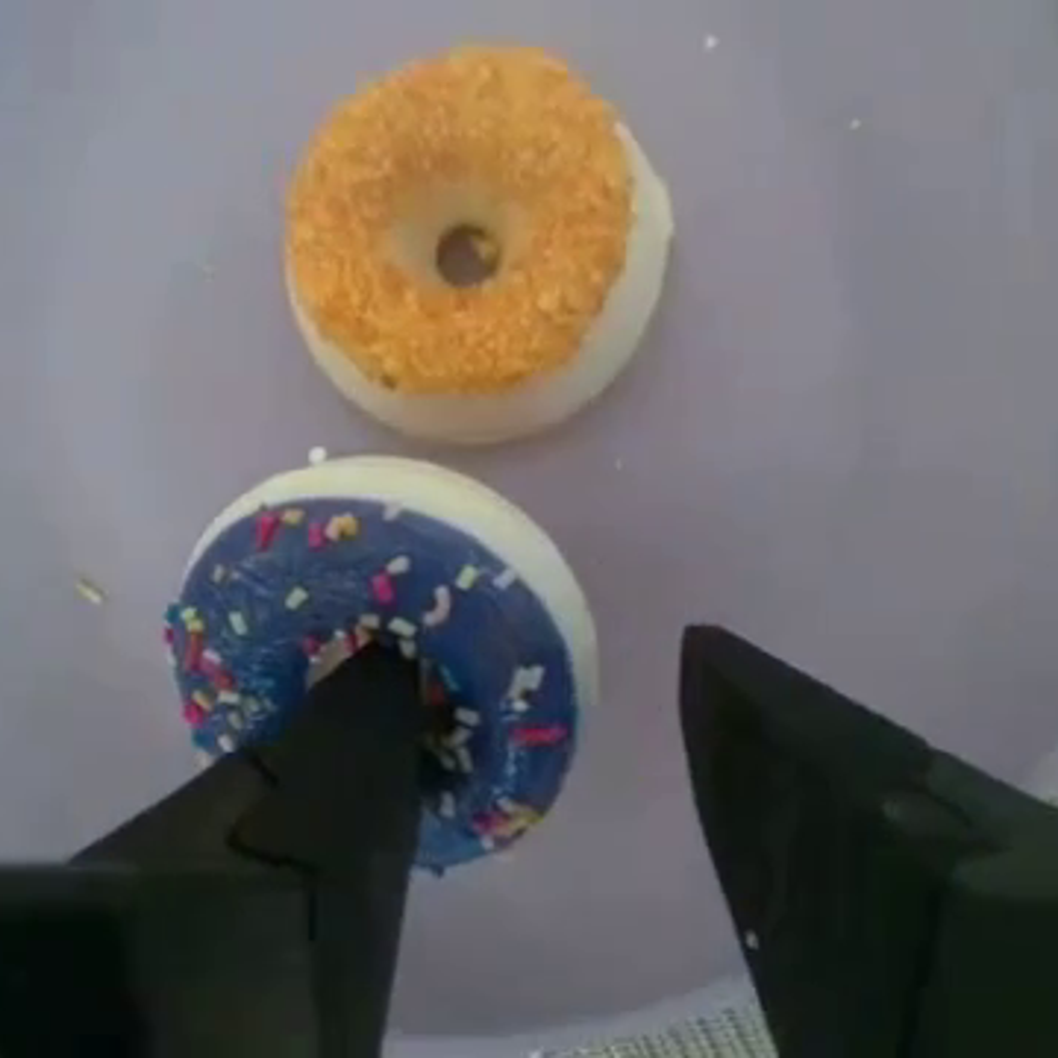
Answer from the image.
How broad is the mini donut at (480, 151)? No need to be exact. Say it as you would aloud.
Forty-seven millimetres.
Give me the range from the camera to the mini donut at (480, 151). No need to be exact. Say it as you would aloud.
One hundred sixteen millimetres.
